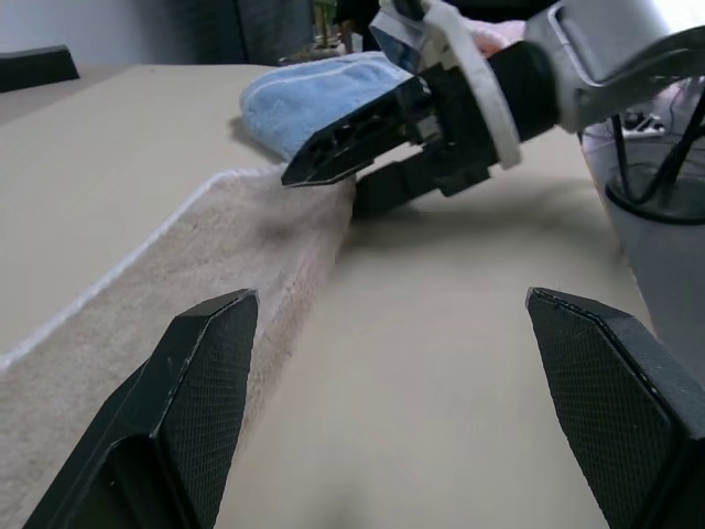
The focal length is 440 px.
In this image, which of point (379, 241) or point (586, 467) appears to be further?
point (379, 241)

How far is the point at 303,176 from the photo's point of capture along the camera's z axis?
235mm

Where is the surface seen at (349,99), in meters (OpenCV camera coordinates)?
(-0.002, -0.141, 0.365)

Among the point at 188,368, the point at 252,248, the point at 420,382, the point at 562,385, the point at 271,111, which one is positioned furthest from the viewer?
the point at 271,111

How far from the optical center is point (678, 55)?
0.189m

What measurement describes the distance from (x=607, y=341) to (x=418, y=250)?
0.562 ft

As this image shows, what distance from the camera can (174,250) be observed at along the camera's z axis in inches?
9.54

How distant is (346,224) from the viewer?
0.846 ft

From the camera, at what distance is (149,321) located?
203mm

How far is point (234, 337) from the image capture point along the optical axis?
0.088 metres

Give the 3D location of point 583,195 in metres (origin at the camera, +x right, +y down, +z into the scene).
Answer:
(0.153, -0.047, 0.286)

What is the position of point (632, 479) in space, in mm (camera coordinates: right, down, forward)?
(43, 33, 66)

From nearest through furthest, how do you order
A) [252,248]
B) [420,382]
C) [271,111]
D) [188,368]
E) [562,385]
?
1. [188,368]
2. [562,385]
3. [420,382]
4. [252,248]
5. [271,111]

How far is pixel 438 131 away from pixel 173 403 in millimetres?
194

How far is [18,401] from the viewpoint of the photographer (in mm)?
170

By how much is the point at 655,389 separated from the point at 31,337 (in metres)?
0.236

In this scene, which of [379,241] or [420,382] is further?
[379,241]

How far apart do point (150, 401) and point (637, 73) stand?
9.13 inches

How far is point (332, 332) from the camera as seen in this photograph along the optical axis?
0.644 feet

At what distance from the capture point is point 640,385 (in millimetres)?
63

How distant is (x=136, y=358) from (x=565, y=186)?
27.9 centimetres

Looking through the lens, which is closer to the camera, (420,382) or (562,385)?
(562,385)

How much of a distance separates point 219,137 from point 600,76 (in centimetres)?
31.4
